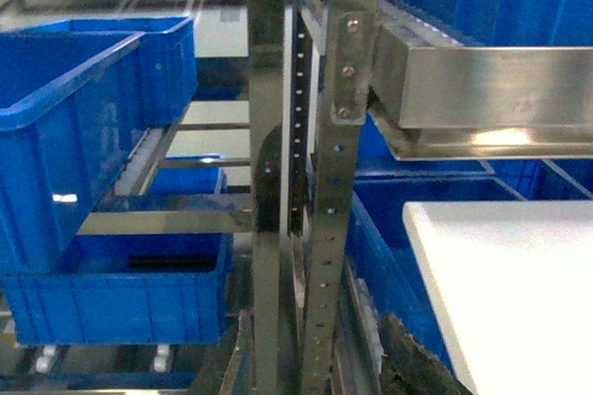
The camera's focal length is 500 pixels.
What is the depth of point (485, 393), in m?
0.373
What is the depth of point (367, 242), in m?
0.958
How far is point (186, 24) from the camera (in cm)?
100.3
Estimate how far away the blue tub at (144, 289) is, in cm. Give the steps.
True span ≈ 41.0 cm
Endpoints: (4, 291), (224, 288)
Span in pixels = √((224 − 4)² + (291 − 288)²) = 220 px
Distance from the camera = focal length × true span ÷ span in pixels = 500 × 41.0 ÷ 220 = 93.2 cm
